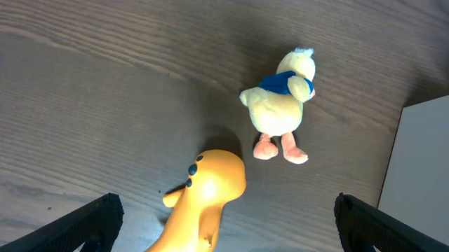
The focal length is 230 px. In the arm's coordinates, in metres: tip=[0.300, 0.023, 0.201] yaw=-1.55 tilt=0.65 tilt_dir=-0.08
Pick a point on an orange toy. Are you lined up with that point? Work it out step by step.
Orange toy: at (215, 185)
Spot straight below the gripper: (214, 183)
Offset right in the image: about 0.002 m
Offset up in the image: about -0.001 m
Image right, in the arm's axes = (cos(yaw), sin(yaw)) = (cos(-1.55), sin(-1.55)) = (0.021, -1.000)
Image up, in the arm's axes = (-sin(yaw), cos(yaw)) = (1.000, 0.021)
Move = offset right * image right + offset up * image up = 0.002 * (0.021, -1.000) + (-0.001) * (1.000, 0.021) = (-0.001, -0.002) m
New position = tip + move = (0.300, 0.023) + (-0.001, -0.002) = (0.299, 0.021) m
Distance to move = sqrt((-0.001)^2 + (-0.002)^2) = 0.002 m
Lined up (within 0.02 m)? 0.002 < 0.02, so yes
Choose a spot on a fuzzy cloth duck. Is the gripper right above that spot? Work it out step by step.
Fuzzy cloth duck: at (273, 100)
Spot straight below the gripper: (214, 183)
Offset right in the image: about 0.066 m
Offset up in the image: about 0.094 m
Image right, in the arm's axes = (cos(yaw), sin(yaw)) = (cos(-1.55), sin(-1.55)) = (0.021, -1.000)
Image up, in the arm's axes = (-sin(yaw), cos(yaw)) = (1.000, 0.021)
Move = offset right * image right + offset up * image up = 0.066 * (0.021, -1.000) + 0.094 * (1.000, 0.021) = (0.095, -0.064) m
New position = tip + move = (0.300, 0.023) + (0.095, -0.064) = (0.395, -0.041) m
Distance to move = sqrt(0.095^2 + (-0.064)^2) = 0.115 m
Lined up (within 0.02 m)? 0.115 >= 0.02, so no
